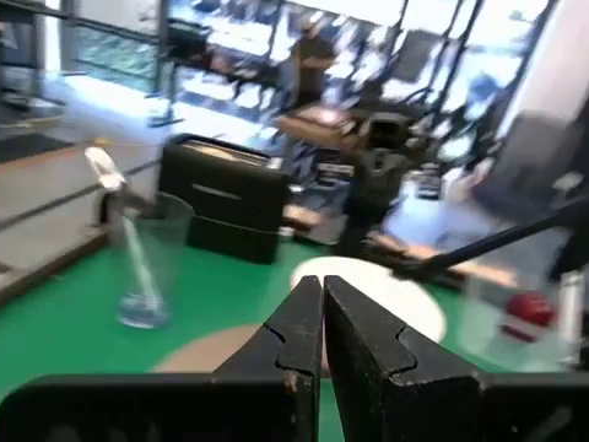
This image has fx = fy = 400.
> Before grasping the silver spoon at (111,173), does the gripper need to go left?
Yes
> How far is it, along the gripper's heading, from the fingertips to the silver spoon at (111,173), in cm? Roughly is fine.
Looks like 34 centimeters.
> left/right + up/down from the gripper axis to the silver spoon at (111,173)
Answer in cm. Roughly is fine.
Go 21 centimeters to the left and 4 centimeters down.
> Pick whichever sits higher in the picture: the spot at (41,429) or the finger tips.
In the picture, the finger tips appear higher than the spot at (41,429).
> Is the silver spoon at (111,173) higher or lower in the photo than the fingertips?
In the photo, the silver spoon at (111,173) appears higher than the fingertips.
